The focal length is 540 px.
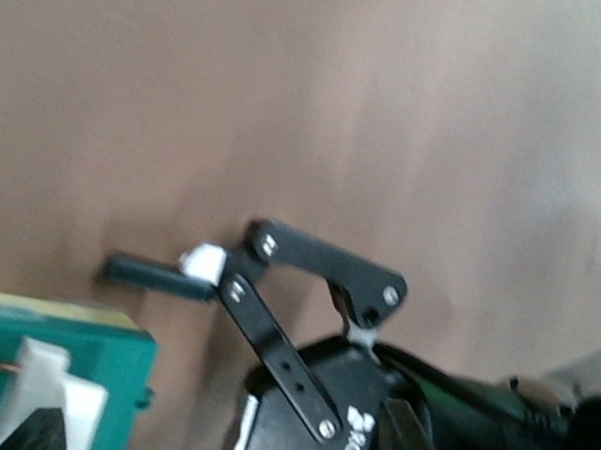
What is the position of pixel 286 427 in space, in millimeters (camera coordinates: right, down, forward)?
(-5, 69, 186)

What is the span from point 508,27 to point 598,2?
4.64 inches

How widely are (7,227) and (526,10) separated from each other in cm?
31.8

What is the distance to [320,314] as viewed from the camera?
0.273m

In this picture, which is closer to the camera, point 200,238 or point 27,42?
point 27,42

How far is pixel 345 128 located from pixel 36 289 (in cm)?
15.3

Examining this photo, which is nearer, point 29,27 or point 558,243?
point 29,27

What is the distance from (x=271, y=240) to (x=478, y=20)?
208 mm

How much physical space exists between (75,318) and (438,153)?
0.709 ft

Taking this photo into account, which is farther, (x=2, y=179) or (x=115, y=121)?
(x=115, y=121)

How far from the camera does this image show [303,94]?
23.7cm

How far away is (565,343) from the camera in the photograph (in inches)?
18.81

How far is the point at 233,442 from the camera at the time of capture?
18.8 cm

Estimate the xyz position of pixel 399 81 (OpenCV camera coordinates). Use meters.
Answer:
(0.050, -0.073, 0.277)

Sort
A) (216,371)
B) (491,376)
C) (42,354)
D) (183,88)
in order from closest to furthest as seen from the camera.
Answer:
(42,354) < (183,88) < (216,371) < (491,376)

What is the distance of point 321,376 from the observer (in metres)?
0.187

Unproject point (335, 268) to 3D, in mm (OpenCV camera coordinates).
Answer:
(12, 15, 189)

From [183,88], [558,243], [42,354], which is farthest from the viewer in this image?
[558,243]

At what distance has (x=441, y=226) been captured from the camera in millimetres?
326

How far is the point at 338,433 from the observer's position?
18.8cm

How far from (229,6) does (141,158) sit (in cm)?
6.8

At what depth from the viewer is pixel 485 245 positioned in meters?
0.363

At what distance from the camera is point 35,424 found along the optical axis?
0.131 metres
